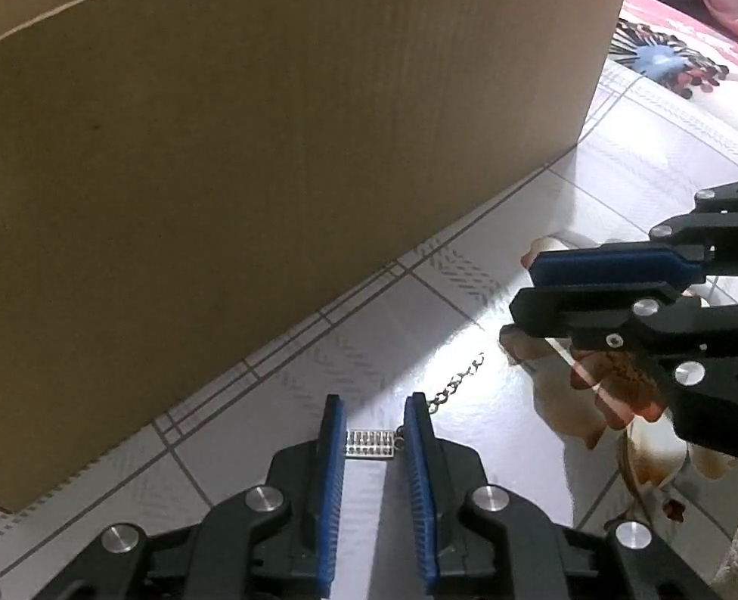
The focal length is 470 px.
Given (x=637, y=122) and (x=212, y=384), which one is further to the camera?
(x=637, y=122)

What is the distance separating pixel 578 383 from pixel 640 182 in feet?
0.42

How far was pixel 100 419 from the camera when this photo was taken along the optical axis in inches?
4.20

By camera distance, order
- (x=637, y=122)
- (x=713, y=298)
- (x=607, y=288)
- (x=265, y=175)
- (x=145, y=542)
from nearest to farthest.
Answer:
(x=145, y=542), (x=265, y=175), (x=607, y=288), (x=713, y=298), (x=637, y=122)

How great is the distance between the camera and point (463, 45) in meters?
0.11

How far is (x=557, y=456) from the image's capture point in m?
0.12

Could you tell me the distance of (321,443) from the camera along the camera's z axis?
0.10 m

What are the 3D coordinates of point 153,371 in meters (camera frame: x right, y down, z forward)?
(-0.056, 0.019, 0.111)

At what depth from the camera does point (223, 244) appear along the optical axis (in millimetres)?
100

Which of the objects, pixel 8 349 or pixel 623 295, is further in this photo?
pixel 623 295

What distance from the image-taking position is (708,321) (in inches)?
3.48

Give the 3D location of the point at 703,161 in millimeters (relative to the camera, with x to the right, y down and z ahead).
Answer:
(189, -78, 204)

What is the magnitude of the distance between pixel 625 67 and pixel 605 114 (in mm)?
76

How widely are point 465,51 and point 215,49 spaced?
0.07 m

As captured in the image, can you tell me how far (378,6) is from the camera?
81mm

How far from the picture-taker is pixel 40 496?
0.11 m

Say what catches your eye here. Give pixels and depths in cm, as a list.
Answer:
- cardboard box (217, 130): 7.8 cm
- small silver rectangular link (367, 442): 12.5 cm

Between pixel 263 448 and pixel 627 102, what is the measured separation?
10.58 inches
